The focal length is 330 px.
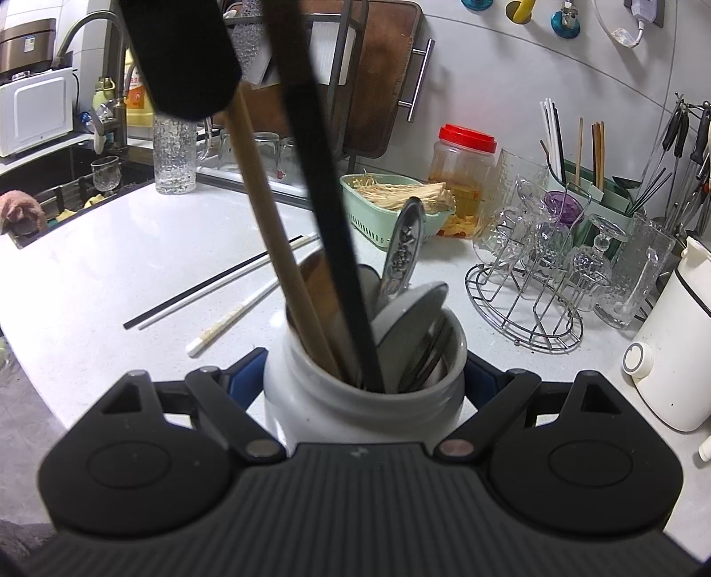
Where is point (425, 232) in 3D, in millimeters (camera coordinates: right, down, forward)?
(88, -52, 426)

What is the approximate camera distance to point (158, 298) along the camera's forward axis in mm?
279

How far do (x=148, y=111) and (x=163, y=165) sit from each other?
0.453m

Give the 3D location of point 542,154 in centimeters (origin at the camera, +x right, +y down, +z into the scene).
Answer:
(31.6, -20.3, 47.8)

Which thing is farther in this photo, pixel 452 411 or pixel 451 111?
pixel 451 111

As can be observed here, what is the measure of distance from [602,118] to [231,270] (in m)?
0.621

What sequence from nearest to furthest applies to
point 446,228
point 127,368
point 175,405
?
point 175,405 < point 127,368 < point 446,228

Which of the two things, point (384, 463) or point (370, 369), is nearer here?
point (384, 463)

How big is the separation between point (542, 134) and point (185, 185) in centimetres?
61.2

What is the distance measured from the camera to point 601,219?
0.323 meters

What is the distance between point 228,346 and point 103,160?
0.628 m

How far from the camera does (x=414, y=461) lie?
51mm

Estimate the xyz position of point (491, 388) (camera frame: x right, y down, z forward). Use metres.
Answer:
(0.042, 0.037, 0.095)

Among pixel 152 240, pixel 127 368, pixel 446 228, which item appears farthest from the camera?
pixel 446 228

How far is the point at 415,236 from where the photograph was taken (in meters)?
0.124

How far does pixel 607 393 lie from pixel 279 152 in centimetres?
55.8

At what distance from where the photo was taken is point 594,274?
0.325 m

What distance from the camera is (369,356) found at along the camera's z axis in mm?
81

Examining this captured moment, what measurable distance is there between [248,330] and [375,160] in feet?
1.447

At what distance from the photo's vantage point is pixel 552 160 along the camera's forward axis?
1.330 ft

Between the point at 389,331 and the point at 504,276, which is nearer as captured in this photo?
the point at 389,331

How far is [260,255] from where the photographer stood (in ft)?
1.217

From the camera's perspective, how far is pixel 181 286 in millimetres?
301
